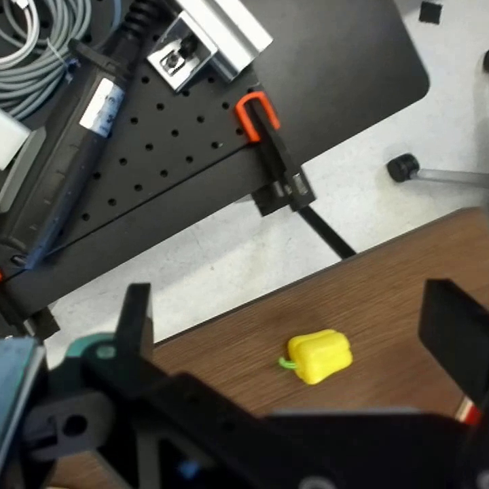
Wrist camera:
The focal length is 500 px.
How far apart, point to point, are the table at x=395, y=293 and the yellow pepper at x=320, y=354? Measure in inches. Round it. Reply in plain English.
=> Taking depth into account, the table and the yellow pepper are 5 in apart.
For this image, determine the depth of the table. Measure in inches. Round it. Reply in plain English.
=> The image puts the table at a depth of 22 in.
Work out how far the yellow pepper is from the camera's viewpoint. Measure in inches. Round it. Reply in plain English.
=> The scene depth at the yellow pepper is 19 in.
Tell me if the yellow pepper is wider than 5 in. Answer yes or no.
=> no
